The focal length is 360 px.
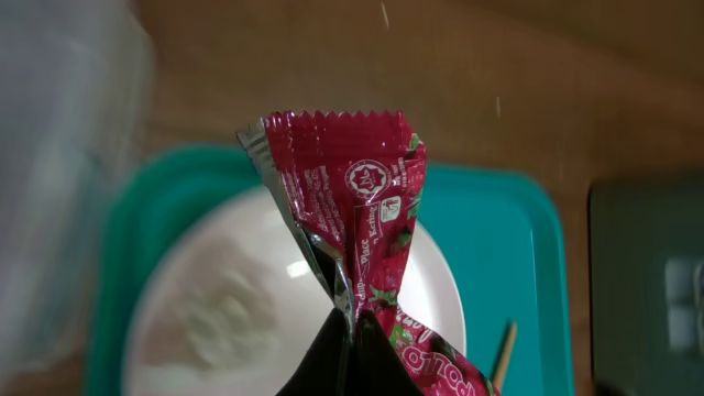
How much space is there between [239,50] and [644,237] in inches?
12.78

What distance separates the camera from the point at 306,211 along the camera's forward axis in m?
0.10

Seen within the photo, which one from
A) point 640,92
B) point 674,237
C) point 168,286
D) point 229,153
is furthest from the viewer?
point 640,92

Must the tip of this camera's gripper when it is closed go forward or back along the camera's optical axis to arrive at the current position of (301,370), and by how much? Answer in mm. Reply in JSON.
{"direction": "back", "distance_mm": 33}

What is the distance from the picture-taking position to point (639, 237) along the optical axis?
0.897 feet

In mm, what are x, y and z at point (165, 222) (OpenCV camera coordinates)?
(-104, 13, 197)

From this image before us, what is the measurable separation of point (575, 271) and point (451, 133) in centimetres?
16.0

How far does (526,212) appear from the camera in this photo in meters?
0.28

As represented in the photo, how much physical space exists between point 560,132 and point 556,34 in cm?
9.6

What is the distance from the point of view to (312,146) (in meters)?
0.10

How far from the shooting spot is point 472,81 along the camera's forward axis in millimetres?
289

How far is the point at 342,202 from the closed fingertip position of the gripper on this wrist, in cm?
3.3

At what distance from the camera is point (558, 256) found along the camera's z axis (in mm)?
271

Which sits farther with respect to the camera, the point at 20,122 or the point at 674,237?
the point at 674,237

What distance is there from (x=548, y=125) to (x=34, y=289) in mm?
369

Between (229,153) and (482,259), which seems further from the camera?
(482,259)

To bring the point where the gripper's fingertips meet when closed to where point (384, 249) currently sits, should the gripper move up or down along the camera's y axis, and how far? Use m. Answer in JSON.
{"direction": "up", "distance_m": 0.019}

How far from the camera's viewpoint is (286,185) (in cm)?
9.7

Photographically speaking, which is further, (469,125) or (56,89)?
(469,125)

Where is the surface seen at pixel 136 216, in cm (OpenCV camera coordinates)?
(-11.4, 0.9, 18.7)

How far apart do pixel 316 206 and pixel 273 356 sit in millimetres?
142

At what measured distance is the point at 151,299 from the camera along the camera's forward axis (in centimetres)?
17.2

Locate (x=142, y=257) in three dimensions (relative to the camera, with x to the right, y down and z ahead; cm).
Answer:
(-11.3, 3.2, 19.0)

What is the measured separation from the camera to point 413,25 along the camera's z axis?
278 mm

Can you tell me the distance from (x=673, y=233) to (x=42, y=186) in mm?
396

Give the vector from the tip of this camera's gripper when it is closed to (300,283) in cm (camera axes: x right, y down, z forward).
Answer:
(-3.0, 1.6, 11.8)

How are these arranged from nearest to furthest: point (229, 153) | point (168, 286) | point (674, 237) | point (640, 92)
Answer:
point (168, 286) → point (229, 153) → point (674, 237) → point (640, 92)
